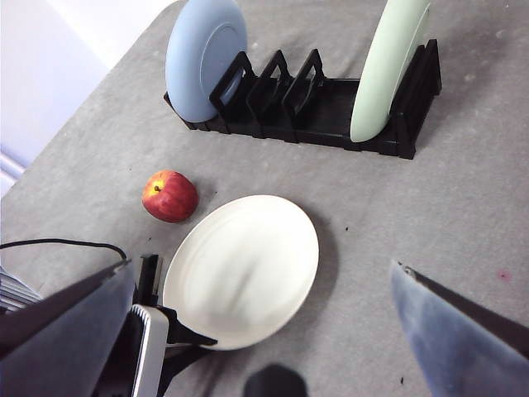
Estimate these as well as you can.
I'm wondering whether the apple at [169, 198] is less wide than 200 mm. yes
